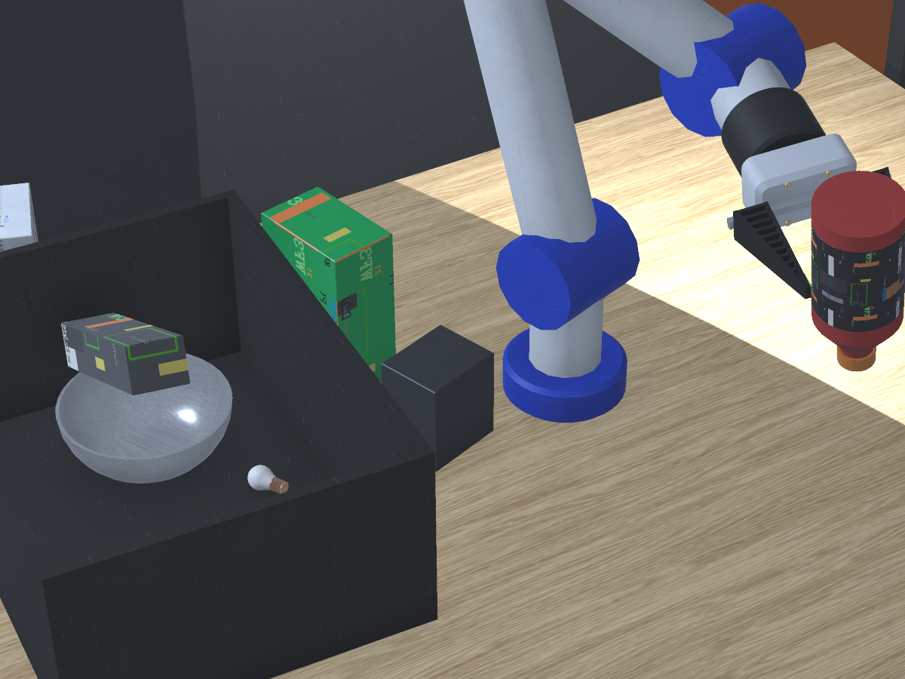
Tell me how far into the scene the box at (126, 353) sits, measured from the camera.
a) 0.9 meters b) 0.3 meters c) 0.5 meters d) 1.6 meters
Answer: d)
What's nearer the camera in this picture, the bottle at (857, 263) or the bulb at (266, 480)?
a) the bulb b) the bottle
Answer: b)
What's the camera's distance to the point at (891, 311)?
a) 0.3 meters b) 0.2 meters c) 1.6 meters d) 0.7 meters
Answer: c)
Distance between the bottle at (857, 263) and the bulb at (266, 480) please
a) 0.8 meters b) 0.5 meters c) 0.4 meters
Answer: b)
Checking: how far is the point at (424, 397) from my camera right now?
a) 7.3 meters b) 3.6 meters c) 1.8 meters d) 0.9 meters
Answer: c)
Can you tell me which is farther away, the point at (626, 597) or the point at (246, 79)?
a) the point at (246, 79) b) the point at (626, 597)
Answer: a)
